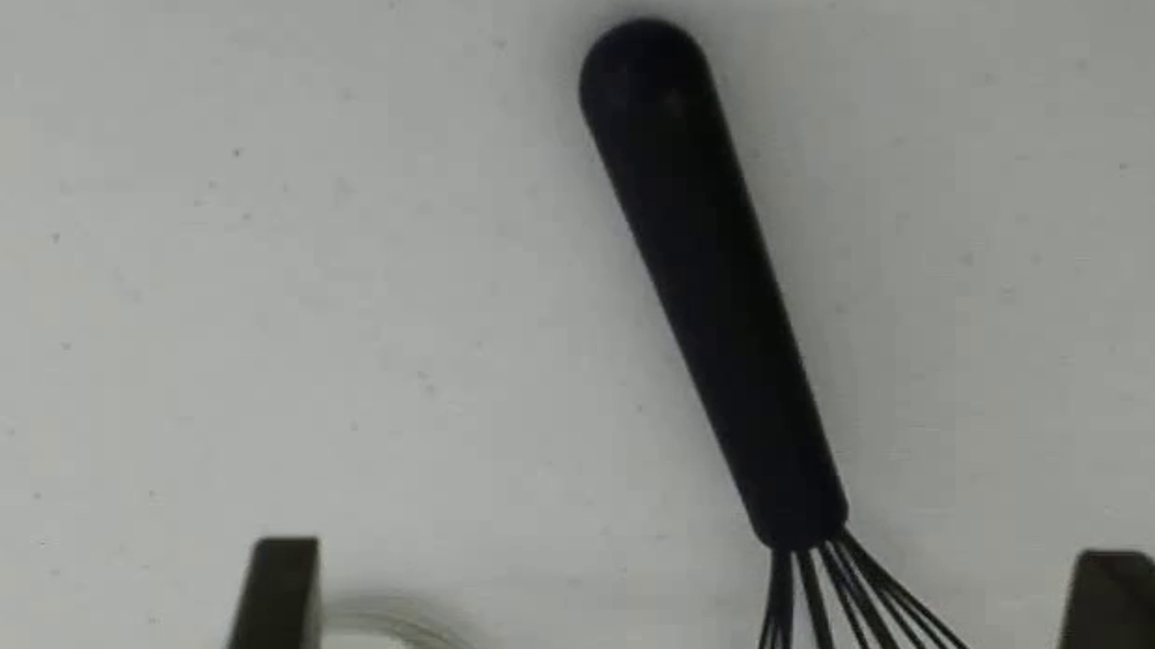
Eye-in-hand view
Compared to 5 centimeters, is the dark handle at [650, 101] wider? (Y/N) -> N.
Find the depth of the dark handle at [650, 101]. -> It's roughly 0.249 meters from the lens.
